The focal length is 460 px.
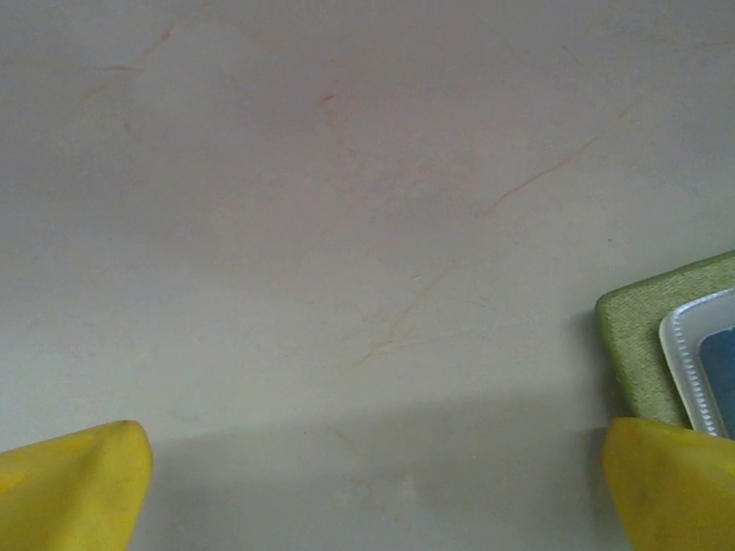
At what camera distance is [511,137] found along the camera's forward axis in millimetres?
98

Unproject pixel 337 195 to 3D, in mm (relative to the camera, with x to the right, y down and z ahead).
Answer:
(-7, -18, 104)

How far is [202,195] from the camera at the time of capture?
108 millimetres

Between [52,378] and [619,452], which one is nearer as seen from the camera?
[619,452]

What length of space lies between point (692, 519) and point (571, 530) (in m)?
0.040

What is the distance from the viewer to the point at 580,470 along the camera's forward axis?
0.332 ft

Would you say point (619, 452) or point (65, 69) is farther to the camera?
point (65, 69)

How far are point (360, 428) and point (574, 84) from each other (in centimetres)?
9.0

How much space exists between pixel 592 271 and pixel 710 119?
3.9 centimetres

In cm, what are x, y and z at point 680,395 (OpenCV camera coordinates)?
(6.7, 2.6, 9.6)

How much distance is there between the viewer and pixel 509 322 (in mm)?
101

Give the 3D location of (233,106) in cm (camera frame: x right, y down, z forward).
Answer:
(-3.1, -4.0, 10.6)

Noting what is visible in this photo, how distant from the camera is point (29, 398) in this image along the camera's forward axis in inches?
4.64

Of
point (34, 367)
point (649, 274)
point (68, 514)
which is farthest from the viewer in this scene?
point (34, 367)

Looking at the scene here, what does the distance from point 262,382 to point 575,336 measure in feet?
0.239

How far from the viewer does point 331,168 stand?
0.341 feet

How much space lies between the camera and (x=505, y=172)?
0.099m

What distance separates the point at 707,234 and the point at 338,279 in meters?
0.080

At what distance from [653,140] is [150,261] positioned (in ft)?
0.386

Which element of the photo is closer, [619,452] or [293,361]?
[619,452]

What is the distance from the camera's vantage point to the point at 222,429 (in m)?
0.112

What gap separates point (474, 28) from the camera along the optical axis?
98mm

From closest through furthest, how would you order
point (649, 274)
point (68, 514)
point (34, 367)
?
point (68, 514) → point (649, 274) → point (34, 367)
